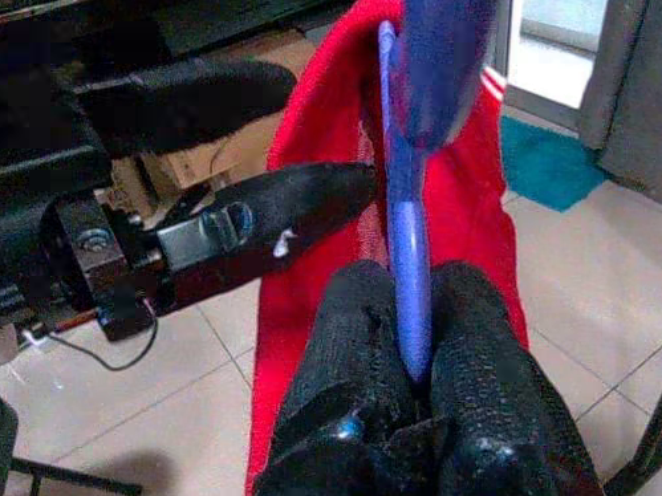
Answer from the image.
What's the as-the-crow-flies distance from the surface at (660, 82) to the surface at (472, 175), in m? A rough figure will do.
1.22
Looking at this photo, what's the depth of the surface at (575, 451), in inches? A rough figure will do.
2
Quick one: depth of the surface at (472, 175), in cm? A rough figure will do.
16
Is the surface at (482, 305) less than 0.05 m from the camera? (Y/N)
N.
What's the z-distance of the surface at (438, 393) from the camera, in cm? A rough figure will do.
6
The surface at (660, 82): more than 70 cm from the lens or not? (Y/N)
Y.
